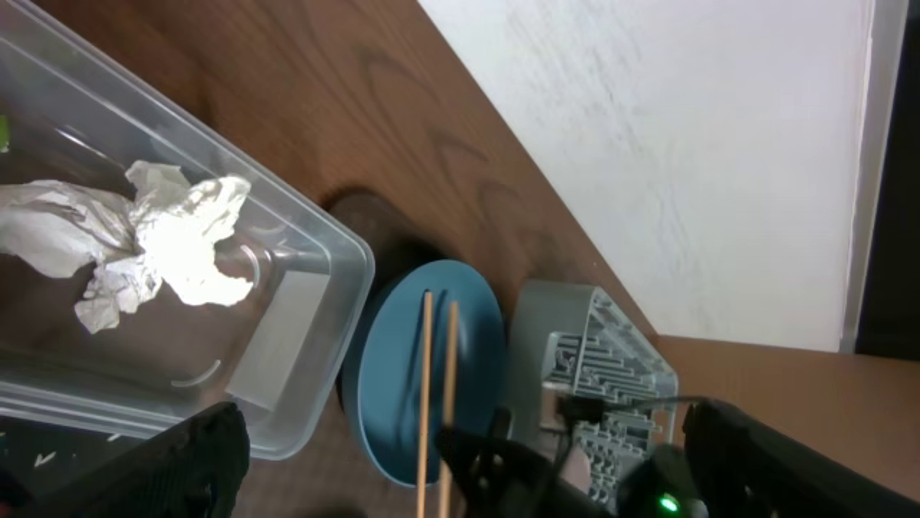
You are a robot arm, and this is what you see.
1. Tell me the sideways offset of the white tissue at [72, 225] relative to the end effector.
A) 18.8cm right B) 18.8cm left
B)
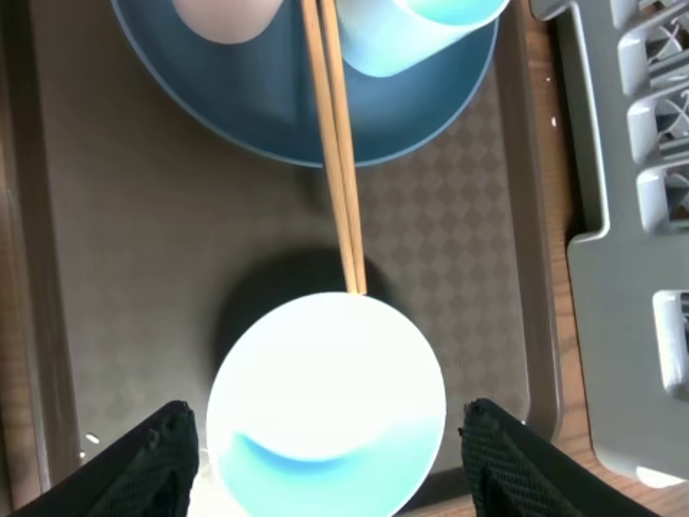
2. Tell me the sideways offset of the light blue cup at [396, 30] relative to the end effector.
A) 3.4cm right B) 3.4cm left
A)
